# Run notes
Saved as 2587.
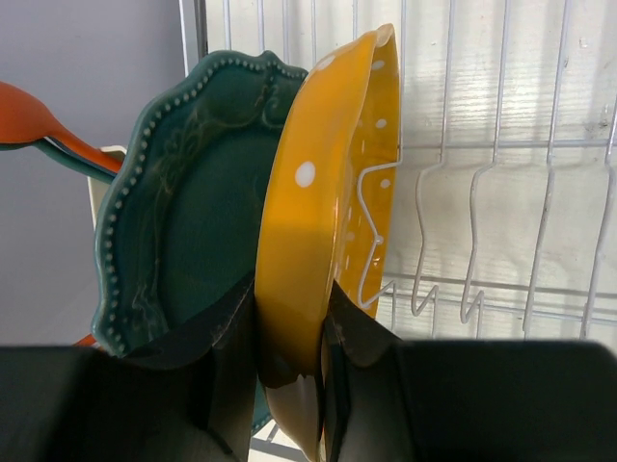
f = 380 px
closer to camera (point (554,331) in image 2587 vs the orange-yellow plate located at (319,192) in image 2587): The orange-yellow plate located at (319,192) in image 2587
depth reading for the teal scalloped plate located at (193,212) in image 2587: 16.5 centimetres
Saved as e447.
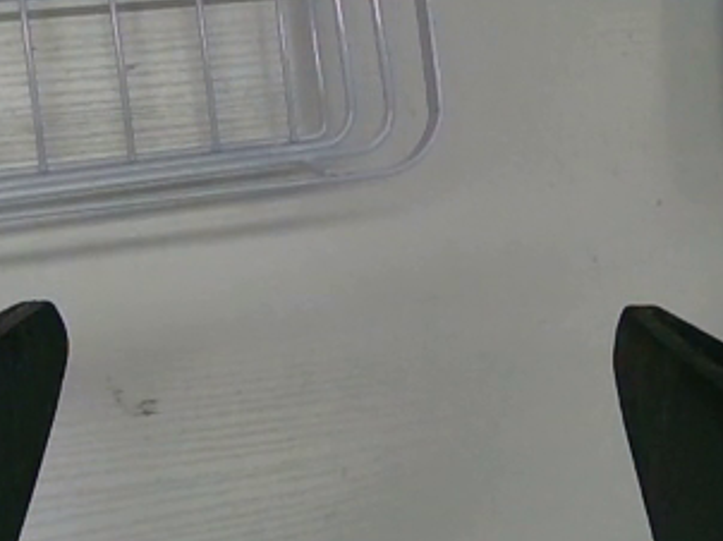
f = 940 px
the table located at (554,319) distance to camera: 40.0 centimetres
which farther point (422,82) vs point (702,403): Point (422,82)
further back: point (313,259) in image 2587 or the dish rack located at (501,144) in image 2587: The dish rack located at (501,144) in image 2587
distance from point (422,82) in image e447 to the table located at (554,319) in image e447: 11.5 centimetres
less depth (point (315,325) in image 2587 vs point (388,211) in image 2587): Point (315,325) in image 2587
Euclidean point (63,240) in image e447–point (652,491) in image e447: 27.2 centimetres
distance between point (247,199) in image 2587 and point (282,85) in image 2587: 6.1 centimetres
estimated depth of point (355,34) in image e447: 37.5 centimetres
